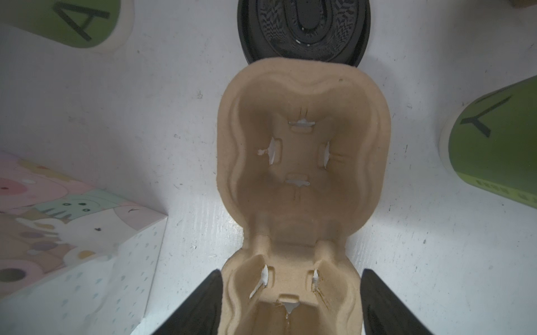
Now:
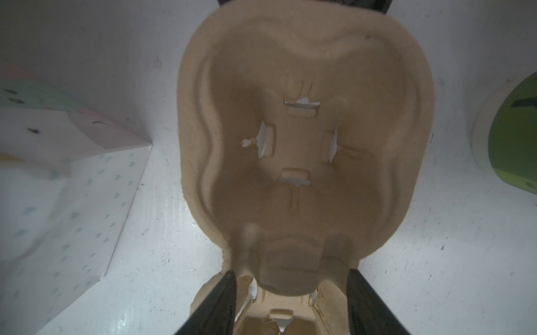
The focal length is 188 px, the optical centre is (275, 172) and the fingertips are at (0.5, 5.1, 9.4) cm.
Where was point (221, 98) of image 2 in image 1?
[246, 119]
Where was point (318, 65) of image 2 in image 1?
[310, 98]
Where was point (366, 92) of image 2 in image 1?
[344, 114]
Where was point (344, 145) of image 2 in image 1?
[334, 153]
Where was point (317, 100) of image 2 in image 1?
[312, 120]
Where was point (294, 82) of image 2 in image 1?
[295, 109]
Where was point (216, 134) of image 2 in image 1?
[241, 145]
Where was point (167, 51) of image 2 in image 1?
[207, 87]
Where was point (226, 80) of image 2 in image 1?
[248, 109]
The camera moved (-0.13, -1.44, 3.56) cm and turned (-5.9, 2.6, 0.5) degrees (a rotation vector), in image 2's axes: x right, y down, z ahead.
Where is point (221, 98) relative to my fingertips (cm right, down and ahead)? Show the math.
In image 1: (246, 119)
Lens distortion: small
With the camera's turn undone = (246, 119) rotated by (5.9, -2.6, -0.5) degrees = (235, 97)
Shift in x = 235 - 221 = 14 px
Pixels from centre = 235 - 275 = -40 px
Depth = (focal length × move right - pixels from centre × move ahead) / shift = (188 × (-0.13) - (-40) × 3.56) / 14 = (-24.44 - (-142.4)) / 14 = 117.96 / 14 = 8.4 cm
Right of the camera ≈ -2.4 cm
Down from the camera ≈ -3.1 cm
Offset = (right, down, depth) - fingertips = (-2.4, -3.1, 8.4) - (0.5, 5.1, 9.4) = (-2.9, -8.2, -1.0) cm
Between the fingers? no
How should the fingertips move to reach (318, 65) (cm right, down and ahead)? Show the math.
In image 1: (310, 98)
Lens distortion: small
With the camera's turn undone = (310, 98) rotated by (5.9, -2.6, -0.5) degrees = (302, 75)
Shift in x = 302 - 318 = -16 px
Pixels from centre = 302 - 275 = 27 px
Depth = (focal length × move right - pixels from centre × move ahead) / shift = (188 × (-0.13) - 27 × 3.56) / (-16) = (-24.44 - 96.12) / (-16) = -120.56 / (-16) = 7.5 cm
Right of the camera ≈ 1.7 cm
Down from the camera ≈ -4.0 cm
Offset = (right, down, depth) - fingertips = (1.7, -4.0, 7.5) - (0.5, 5.1, 9.4) = (1.2, -9.1, -1.9) cm
Between the fingers? no
